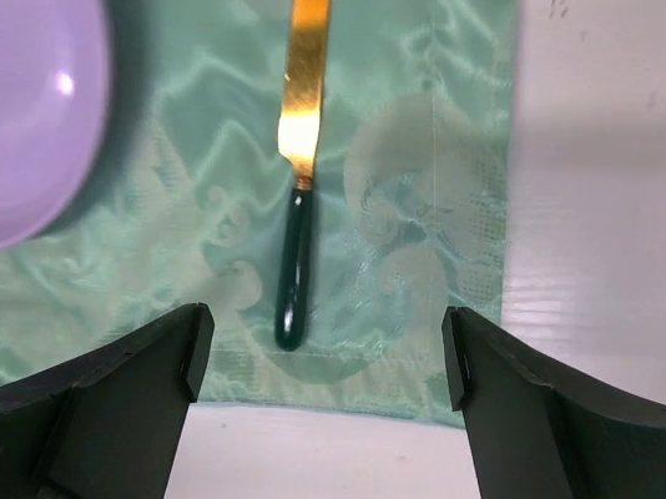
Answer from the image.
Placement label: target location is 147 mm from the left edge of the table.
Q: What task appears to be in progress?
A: Setting or clearing a table
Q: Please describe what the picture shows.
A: A knife with a gold-coloured blade and a dark handle lies on a shiny green patterned cloth beside part of a purple plate, with two dark gripper fingers in the foreground.
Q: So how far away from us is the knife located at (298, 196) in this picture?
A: approx. 21.4 centimeters
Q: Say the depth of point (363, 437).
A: approx. 26.0 centimeters
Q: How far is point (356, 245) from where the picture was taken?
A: approx. 21.9 centimeters
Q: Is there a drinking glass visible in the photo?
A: No, there is no drinking glass visible.
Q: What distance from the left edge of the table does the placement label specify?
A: The label specifies 147 mm.
